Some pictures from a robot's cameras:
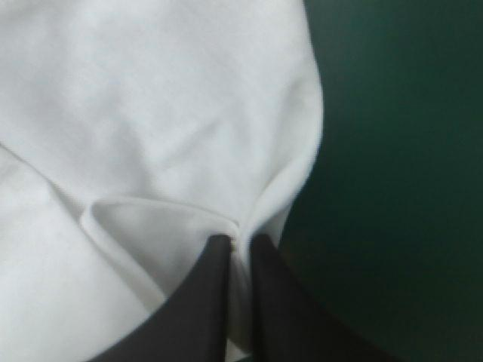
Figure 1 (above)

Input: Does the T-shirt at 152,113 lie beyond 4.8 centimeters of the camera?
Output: Yep
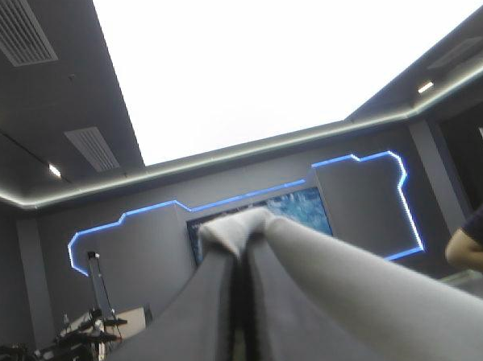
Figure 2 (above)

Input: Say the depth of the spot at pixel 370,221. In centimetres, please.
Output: 285 centimeters
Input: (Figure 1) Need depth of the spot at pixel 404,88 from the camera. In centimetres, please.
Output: 11 centimeters
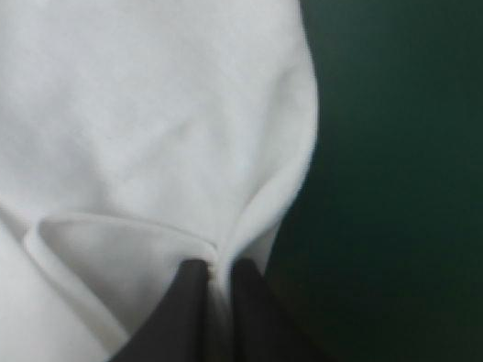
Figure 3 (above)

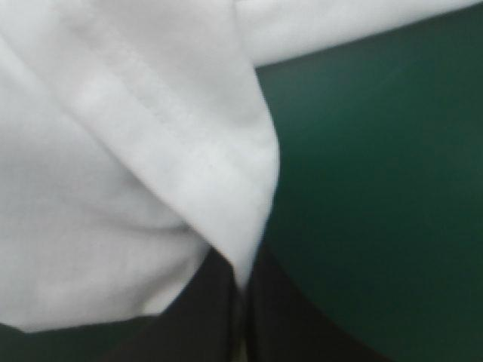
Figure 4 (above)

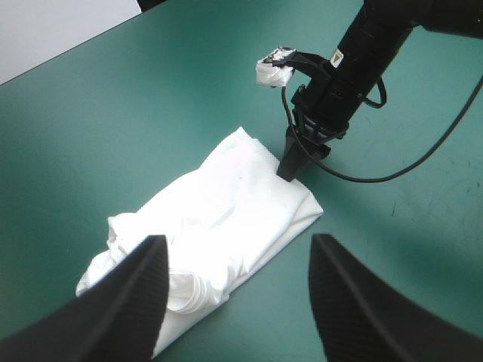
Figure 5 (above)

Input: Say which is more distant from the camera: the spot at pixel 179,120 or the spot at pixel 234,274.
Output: The spot at pixel 179,120
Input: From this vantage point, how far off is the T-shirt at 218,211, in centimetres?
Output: 47 centimeters
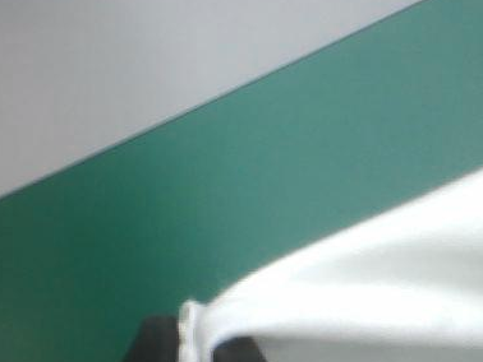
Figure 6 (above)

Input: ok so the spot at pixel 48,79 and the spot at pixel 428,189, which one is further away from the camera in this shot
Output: The spot at pixel 48,79
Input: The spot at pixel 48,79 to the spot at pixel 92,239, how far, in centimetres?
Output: 143 centimeters
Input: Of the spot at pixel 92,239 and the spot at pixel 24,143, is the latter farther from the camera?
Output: Yep
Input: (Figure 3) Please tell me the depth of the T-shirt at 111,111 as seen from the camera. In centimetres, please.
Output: 11 centimeters
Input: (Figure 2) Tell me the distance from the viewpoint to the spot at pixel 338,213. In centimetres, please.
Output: 284 centimeters
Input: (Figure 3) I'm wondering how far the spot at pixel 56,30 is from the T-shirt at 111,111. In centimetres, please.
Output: 2 centimeters
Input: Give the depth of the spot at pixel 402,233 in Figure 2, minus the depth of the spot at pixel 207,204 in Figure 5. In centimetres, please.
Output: 237 centimeters
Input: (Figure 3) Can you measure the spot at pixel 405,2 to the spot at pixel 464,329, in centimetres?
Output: 10 centimeters
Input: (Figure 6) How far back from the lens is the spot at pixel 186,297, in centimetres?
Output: 51 centimeters
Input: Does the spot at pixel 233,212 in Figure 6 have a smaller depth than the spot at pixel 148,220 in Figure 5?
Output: Nope
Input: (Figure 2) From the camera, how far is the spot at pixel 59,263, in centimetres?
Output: 265 centimeters
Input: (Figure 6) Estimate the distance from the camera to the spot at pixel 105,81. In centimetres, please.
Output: 181 centimeters
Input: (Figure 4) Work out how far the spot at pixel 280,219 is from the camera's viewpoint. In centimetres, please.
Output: 12 centimeters
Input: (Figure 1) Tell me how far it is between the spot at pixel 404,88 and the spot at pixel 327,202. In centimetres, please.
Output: 4 centimeters
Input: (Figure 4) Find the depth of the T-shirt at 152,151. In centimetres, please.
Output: 10 centimeters
